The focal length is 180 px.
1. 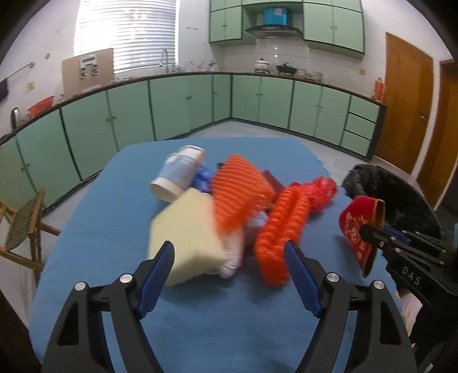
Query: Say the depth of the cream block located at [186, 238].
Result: 156 mm
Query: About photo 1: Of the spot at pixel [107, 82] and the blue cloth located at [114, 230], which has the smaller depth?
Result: the blue cloth located at [114, 230]
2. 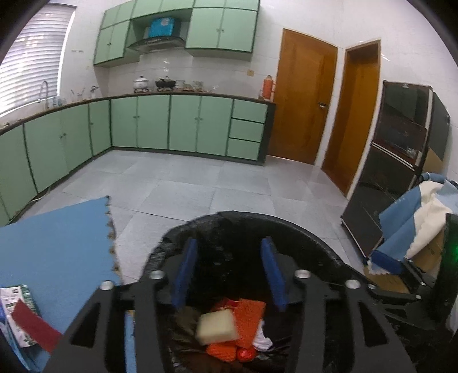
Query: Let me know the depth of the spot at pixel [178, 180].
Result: 1515 mm
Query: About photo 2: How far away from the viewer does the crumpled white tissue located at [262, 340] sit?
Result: 319 mm
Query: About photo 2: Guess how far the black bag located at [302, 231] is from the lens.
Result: 326 mm
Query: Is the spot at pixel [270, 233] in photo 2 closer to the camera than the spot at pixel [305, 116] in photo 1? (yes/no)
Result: yes
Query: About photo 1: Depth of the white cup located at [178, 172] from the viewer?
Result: 227 mm
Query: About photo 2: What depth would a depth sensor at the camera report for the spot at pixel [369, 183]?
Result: 935 mm
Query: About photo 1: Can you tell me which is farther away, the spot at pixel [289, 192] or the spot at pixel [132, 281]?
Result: the spot at pixel [289, 192]
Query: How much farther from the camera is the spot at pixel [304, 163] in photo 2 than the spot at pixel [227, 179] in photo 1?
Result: 2274 mm
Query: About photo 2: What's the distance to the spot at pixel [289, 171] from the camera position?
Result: 2090 mm
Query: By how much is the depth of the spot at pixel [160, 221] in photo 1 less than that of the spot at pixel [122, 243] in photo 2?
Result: 630 mm
